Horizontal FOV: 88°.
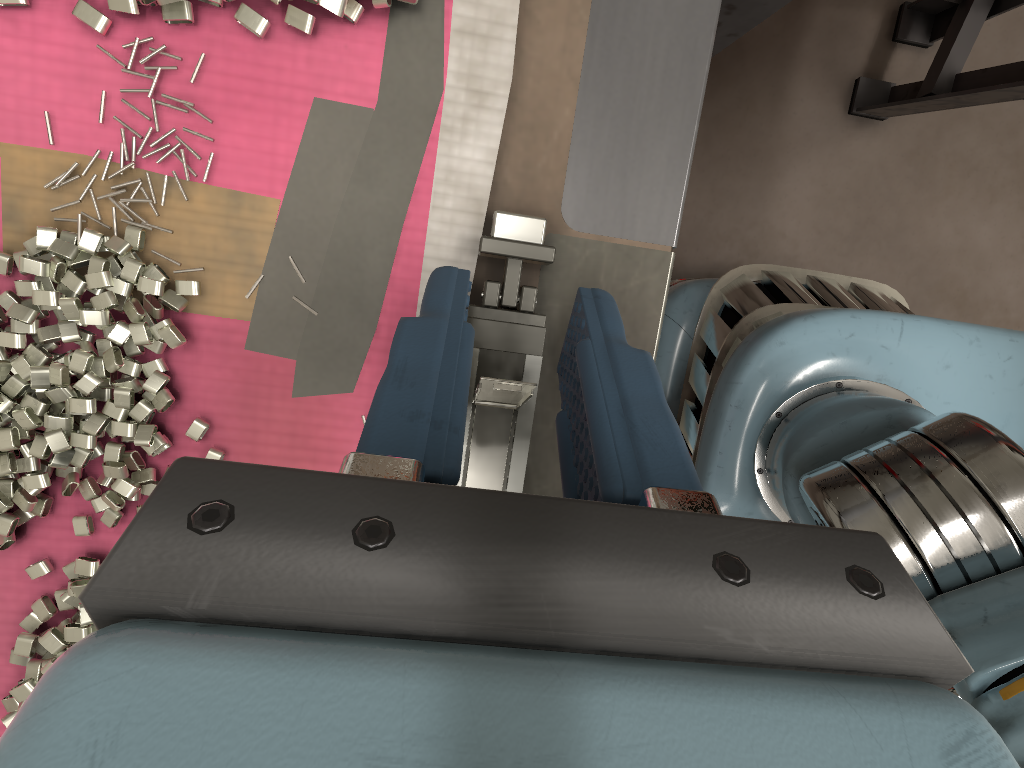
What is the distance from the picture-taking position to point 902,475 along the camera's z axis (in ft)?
1.063

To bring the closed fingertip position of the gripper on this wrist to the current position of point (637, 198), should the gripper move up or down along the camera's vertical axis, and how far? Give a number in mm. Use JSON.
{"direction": "up", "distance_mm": 47}

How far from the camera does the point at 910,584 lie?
0.222 feet

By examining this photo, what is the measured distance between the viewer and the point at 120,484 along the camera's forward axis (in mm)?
175

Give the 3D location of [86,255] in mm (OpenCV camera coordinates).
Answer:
(-134, -40, 167)

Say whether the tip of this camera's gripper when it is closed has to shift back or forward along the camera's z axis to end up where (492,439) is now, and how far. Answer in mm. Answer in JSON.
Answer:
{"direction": "forward", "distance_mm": 34}

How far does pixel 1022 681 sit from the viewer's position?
0.820ft

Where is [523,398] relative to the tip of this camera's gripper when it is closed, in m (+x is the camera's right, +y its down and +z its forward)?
(0.002, 0.023, 0.015)

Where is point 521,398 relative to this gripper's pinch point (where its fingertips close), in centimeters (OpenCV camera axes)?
(0.2, 2.3, 1.9)

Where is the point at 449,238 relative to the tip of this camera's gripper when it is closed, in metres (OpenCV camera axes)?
(-0.022, -0.031, 0.026)

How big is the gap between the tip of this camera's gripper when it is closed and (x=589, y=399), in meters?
0.052

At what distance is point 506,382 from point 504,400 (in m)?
0.032

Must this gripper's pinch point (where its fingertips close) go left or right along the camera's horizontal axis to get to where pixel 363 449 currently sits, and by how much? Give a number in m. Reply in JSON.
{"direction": "left", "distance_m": 0.025}

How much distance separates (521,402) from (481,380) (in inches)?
1.05

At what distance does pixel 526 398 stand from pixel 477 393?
15mm

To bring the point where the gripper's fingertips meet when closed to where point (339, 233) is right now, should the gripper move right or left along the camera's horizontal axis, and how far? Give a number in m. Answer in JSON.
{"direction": "left", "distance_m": 0.058}

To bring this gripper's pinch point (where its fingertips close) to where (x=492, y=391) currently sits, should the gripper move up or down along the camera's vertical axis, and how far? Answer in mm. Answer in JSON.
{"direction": "down", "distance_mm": 20}

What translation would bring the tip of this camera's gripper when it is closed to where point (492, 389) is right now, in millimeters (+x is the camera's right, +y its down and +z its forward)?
(-7, 20, 8)

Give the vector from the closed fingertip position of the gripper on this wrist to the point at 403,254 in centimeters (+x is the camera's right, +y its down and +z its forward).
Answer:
(-3.8, -2.6, 2.6)

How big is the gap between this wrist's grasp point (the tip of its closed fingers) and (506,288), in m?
0.031
